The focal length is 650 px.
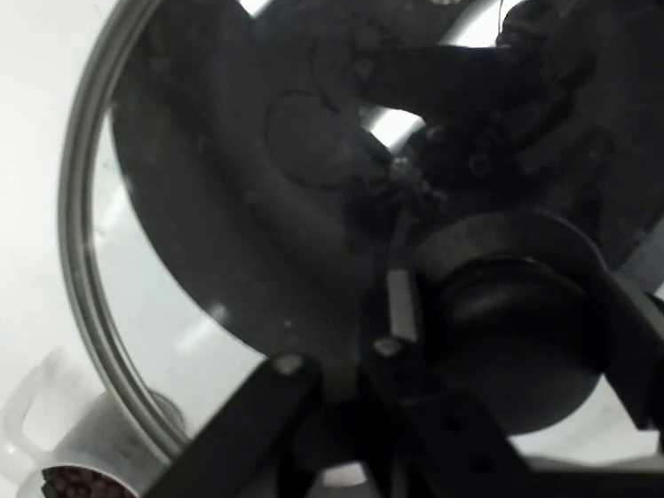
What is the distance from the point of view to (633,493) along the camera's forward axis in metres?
0.089

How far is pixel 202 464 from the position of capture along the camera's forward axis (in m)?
0.098

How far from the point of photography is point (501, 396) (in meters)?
0.151

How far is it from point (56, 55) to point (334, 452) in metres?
0.348

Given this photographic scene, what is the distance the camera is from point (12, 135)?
0.416m

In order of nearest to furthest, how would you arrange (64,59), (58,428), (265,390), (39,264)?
(265,390) < (64,59) < (39,264) < (58,428)

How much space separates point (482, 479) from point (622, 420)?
39.1 centimetres

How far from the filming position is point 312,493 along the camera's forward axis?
12.3cm

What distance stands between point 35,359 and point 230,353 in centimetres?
14.6

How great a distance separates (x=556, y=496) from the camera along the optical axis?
3.14 inches

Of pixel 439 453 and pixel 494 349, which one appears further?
pixel 494 349

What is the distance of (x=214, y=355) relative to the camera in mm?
452

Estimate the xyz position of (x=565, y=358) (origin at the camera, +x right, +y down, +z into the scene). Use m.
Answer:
(0.054, 0.025, 0.148)

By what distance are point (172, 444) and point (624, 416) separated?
1.081 feet

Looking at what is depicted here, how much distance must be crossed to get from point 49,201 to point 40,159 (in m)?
0.028

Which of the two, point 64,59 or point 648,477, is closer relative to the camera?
point 648,477

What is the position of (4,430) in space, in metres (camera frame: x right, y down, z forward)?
(-0.245, 0.136, 0.514)

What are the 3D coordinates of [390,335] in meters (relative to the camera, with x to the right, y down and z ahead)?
(0.012, 0.018, 0.133)

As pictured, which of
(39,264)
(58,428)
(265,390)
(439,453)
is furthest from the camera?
(58,428)

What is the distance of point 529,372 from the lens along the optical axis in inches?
5.84

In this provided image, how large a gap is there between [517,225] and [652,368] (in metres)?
0.048

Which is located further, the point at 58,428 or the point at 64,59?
the point at 58,428

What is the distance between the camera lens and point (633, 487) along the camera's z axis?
0.295ft
